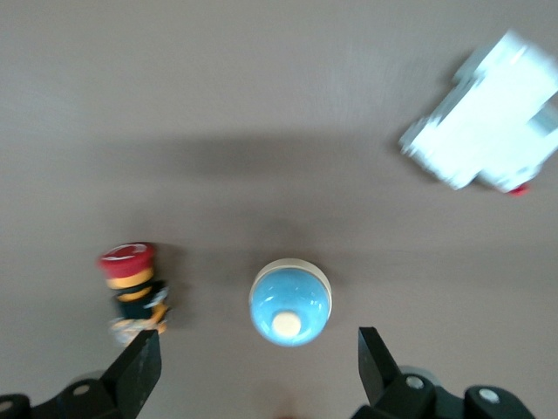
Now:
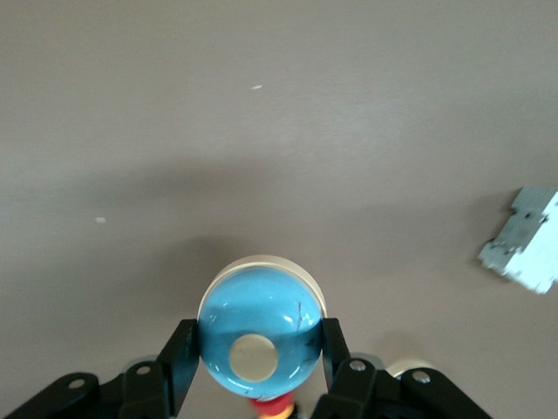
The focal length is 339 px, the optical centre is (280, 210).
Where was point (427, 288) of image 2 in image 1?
[327, 172]
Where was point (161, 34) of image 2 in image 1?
out of view
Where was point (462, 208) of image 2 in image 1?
[385, 69]
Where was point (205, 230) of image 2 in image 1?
[71, 56]
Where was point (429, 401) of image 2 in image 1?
on the gripper
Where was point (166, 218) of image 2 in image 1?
[28, 35]
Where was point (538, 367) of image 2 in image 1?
[457, 301]
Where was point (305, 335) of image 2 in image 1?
moved
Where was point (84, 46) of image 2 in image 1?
out of view
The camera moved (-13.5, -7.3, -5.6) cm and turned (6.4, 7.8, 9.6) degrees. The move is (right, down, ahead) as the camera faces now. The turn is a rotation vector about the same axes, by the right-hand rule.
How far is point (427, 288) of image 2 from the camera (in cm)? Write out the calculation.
Same point in image 1: (327, 172)
Lens distortion: small
Corrected for the turn = (327, 172) rotated by (-6.4, -7.8, -9.6) degrees = (277, 207)
Parallax in x = 277 - 427 = -150 px
Pixels from centre = 277 - 280 = -3 px
Depth = (focal length × move right - pixels from centre × move ahead) / parallax = (339 × (-13.5) - (-3) × (-5.6)) / (-150) = (-4576.5 - 16.8) / (-150) = -4593.3 / (-150) = 30.6 cm
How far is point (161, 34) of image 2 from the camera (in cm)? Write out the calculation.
Same point in image 1: out of view, so can't triangulate
Depth by eye ≈ 25.8 cm
